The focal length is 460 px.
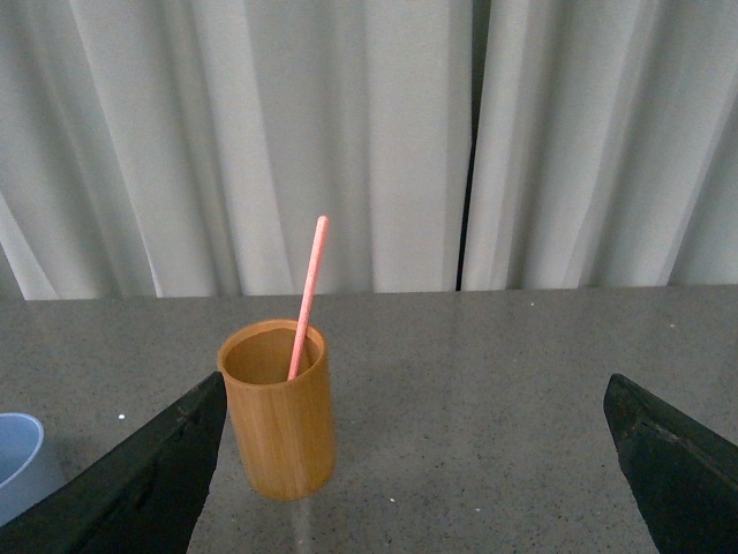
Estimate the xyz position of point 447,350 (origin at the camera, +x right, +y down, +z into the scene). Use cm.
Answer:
(9.3, 8.0, 54.5)

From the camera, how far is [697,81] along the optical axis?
536 mm

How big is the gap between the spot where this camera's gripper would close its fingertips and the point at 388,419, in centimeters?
36.9

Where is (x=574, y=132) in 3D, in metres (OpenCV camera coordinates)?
(0.251, -0.184, 0.557)

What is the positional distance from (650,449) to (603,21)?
1.812ft

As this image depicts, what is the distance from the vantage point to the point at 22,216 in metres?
0.580

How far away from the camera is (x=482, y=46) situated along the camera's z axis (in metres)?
0.522

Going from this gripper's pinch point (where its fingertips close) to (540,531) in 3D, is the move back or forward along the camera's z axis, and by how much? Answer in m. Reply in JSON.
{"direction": "forward", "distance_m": 0.249}

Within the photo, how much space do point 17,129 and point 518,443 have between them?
0.649 metres

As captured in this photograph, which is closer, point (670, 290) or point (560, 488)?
point (560, 488)

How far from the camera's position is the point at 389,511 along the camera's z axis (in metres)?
0.365

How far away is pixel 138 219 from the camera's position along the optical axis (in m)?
0.590

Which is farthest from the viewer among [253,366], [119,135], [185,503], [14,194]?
[14,194]

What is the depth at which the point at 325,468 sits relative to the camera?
379 mm

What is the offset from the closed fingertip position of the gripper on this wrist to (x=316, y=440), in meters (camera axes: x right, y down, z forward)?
(-0.049, 0.099, 0.252)

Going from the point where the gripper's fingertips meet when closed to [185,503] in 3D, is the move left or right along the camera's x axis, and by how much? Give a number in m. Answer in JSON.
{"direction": "left", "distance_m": 0.041}

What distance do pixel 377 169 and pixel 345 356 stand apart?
0.233 m

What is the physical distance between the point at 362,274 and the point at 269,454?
14.87 inches

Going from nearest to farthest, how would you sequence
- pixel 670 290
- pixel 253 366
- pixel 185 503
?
pixel 185 503 → pixel 253 366 → pixel 670 290

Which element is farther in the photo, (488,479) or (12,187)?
(12,187)

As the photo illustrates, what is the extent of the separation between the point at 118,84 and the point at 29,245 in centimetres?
26.3

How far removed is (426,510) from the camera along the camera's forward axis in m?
0.366

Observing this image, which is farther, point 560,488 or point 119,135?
point 119,135

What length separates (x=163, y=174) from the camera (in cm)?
56.2

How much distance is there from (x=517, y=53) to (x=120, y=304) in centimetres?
59.6

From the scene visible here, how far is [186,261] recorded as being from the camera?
63.1cm

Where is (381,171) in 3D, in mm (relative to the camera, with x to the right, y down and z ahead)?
(14, -139, 572)
